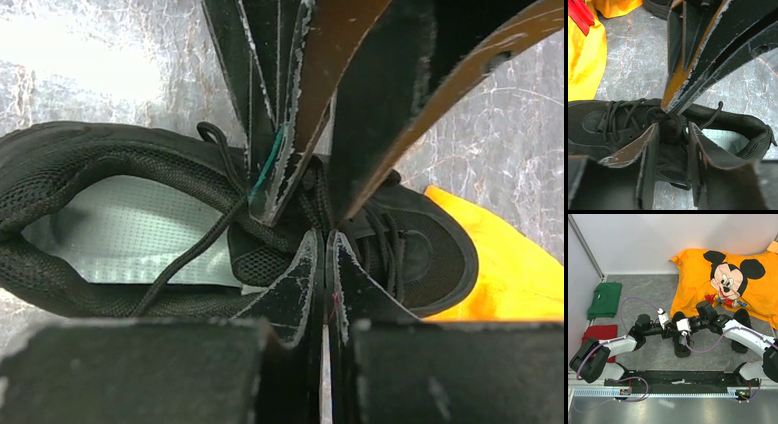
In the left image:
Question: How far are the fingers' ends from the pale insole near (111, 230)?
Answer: 10.9cm

